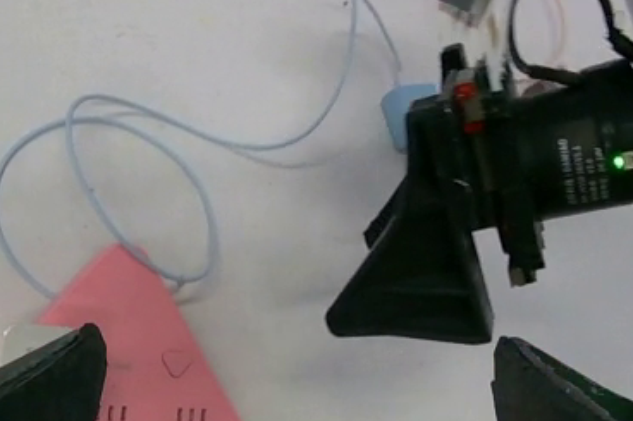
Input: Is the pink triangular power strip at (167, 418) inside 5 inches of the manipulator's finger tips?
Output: No.
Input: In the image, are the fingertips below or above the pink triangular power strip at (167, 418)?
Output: Above.
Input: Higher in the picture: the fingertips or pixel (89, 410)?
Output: The fingertips.
